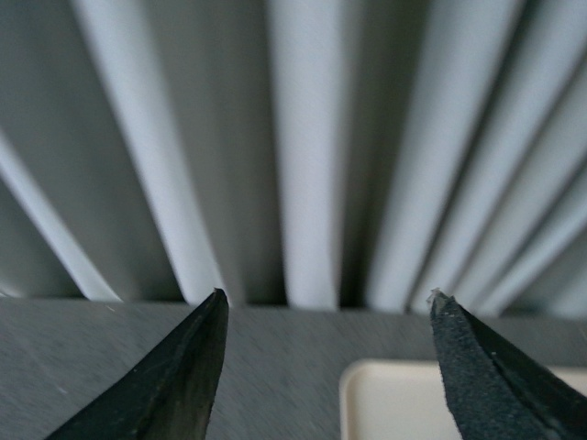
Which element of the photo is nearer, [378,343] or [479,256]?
[479,256]

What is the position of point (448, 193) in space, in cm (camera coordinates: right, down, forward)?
(12.8, -2.6, 29.9)

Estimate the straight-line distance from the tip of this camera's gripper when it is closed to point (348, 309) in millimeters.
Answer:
359

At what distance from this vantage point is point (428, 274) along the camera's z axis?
38.7 centimetres

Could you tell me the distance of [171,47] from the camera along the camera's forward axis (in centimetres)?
24.4

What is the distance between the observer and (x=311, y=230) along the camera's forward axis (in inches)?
13.88

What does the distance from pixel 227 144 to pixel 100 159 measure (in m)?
0.128

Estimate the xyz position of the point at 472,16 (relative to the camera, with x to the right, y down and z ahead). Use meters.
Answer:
(0.101, -0.117, 0.204)

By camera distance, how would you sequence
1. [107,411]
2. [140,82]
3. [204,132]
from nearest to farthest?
[107,411]
[140,82]
[204,132]

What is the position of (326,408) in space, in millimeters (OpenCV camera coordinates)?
(34, 179, 357)

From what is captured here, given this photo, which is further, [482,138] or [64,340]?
[64,340]

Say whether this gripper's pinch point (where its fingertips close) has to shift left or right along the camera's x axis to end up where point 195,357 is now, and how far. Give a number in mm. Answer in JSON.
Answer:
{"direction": "left", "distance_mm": 29}

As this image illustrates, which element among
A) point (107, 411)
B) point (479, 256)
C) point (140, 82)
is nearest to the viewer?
point (107, 411)

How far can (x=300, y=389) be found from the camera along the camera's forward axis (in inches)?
14.60

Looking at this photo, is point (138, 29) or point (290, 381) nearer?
point (138, 29)

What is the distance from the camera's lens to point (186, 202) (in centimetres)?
33.7

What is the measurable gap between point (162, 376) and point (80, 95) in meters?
0.311

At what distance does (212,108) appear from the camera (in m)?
0.290

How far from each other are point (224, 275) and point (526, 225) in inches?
12.27

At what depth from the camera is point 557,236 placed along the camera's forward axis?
1.051ft

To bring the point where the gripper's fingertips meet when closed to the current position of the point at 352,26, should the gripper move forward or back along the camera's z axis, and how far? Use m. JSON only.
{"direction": "forward", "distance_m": 0.126}

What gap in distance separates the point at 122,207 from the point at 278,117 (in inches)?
8.55

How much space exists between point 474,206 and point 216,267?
0.272m

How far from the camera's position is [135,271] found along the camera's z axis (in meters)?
0.457

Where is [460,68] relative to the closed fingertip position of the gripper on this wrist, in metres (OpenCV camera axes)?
(0.092, -0.115, 0.116)

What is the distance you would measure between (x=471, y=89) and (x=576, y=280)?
292 millimetres

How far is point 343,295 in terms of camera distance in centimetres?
45.2
